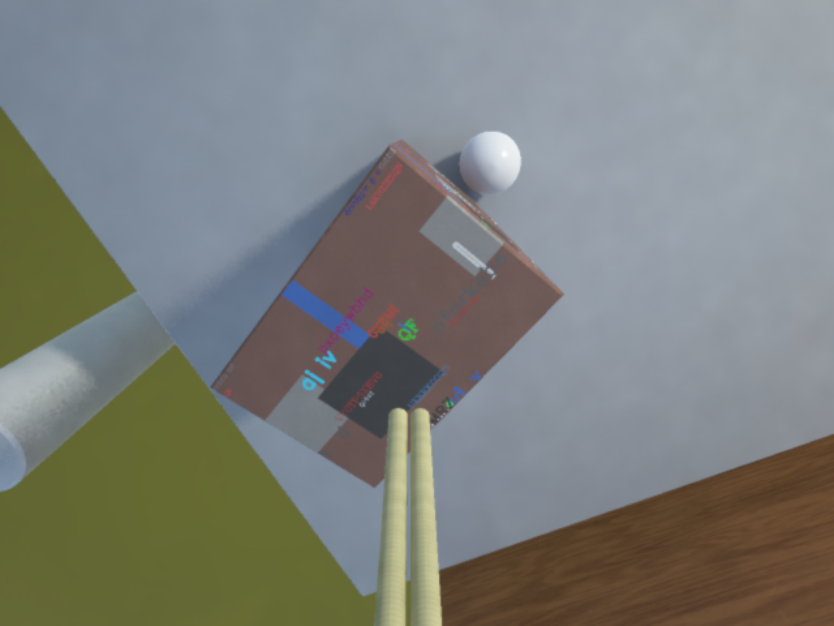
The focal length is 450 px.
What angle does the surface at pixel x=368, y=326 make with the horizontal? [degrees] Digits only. 0
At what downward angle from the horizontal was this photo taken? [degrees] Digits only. 68
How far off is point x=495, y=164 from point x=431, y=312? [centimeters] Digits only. 17
